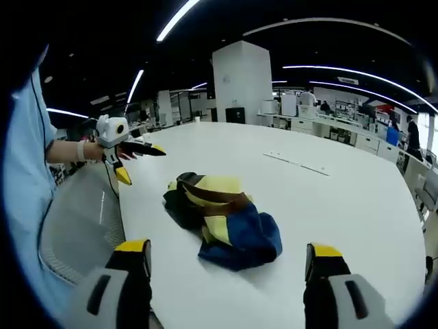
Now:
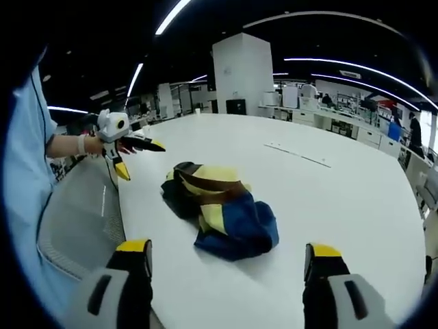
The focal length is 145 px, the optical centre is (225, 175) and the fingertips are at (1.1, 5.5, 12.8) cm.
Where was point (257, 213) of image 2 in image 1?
[261, 224]
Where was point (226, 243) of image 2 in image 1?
[230, 254]
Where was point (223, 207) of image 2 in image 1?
[227, 219]
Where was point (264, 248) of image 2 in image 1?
[268, 258]
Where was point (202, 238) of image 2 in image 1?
[207, 249]
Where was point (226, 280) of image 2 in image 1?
[228, 289]
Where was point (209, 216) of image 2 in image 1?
[214, 228]
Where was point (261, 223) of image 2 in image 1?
[264, 233]
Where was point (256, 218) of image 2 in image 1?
[260, 229]
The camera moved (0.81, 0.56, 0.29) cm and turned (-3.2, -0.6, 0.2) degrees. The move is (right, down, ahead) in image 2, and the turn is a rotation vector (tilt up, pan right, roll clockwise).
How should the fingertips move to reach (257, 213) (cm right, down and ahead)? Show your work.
Match in image 1: (261, 224)
Lens distortion: small
Corrected for the turn = (261, 224) rotated by (3.2, 0.6, -0.2) degrees = (262, 215)
Shift in x = 262 - 257 = 5 px, too small to triangulate
Estimated depth ≈ 18.9 cm
Right of the camera ≈ 4.3 cm
Down from the camera ≈ 5.1 cm
Offset = (right, down, depth) - fingertips = (4.3, 5.1, 18.9) - (1.1, 5.5, 12.8) = (3.2, -0.4, 6.1) cm
Would the fingertips close on that exact spot? no
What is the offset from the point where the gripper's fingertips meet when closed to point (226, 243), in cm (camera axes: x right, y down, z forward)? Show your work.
Match in image 1: (230, 254)
Lens distortion: too large to triangulate
Estimated depth ≈ 18.8 cm
Right of the camera ≈ 0.1 cm
Down from the camera ≈ 9.5 cm
Offset = (right, down, depth) - fingertips = (0.1, 9.5, 18.8) - (1.1, 5.5, 12.8) = (-1.0, 4.0, 6.0) cm
Would the fingertips close on that exact spot? no
